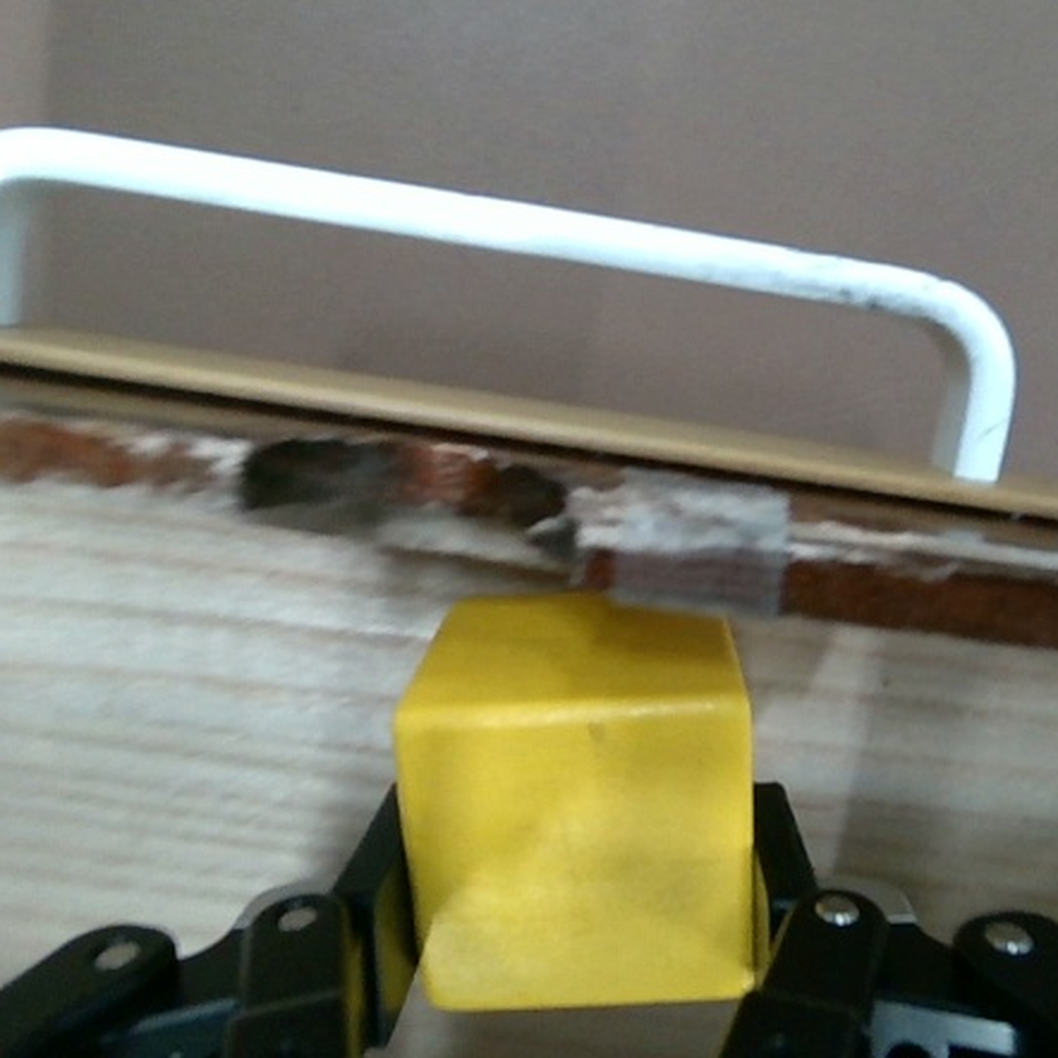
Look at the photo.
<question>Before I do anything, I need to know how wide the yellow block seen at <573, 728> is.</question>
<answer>0.05 metres</answer>
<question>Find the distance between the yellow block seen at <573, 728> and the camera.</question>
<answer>0.12 metres</answer>
